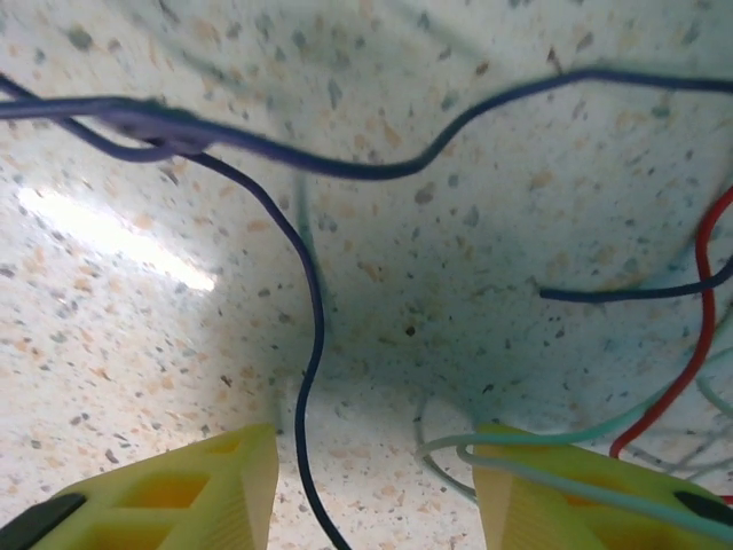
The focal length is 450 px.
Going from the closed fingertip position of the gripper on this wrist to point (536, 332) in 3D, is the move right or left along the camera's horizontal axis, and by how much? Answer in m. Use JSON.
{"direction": "right", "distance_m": 0.033}

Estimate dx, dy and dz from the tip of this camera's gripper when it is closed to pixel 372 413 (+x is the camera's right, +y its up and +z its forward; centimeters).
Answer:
(0.0, 0.5, 0.5)

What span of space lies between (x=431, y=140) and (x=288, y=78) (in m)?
0.026

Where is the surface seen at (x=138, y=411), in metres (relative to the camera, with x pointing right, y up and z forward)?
(-0.051, -0.029, 0.098)

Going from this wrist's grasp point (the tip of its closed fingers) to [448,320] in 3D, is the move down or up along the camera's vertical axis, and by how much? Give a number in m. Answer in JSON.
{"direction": "up", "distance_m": 0.026}

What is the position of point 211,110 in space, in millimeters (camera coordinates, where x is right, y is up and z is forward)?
(-27, 29, 76)

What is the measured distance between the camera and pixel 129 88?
75 millimetres

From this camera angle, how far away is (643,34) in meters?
0.072

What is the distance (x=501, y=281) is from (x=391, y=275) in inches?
0.84

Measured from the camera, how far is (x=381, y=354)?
93 millimetres

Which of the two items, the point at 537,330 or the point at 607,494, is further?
the point at 537,330

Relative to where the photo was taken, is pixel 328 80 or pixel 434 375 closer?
pixel 328 80

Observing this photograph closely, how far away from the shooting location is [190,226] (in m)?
0.083

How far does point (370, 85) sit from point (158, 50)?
3.5cm

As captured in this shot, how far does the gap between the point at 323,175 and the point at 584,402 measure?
0.241 feet

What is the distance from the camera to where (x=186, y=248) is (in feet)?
0.277

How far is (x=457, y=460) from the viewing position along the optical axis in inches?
4.04

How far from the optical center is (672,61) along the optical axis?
0.073 metres

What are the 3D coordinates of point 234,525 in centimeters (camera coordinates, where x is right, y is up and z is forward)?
(-2.1, -3.8, 6.9)

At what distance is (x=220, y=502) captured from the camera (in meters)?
0.063

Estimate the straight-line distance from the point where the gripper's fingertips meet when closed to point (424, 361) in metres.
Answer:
0.020

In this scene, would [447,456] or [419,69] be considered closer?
[419,69]

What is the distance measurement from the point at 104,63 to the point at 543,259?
84 mm

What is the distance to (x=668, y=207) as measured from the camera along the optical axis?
8.2 centimetres

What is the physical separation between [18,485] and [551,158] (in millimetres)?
137
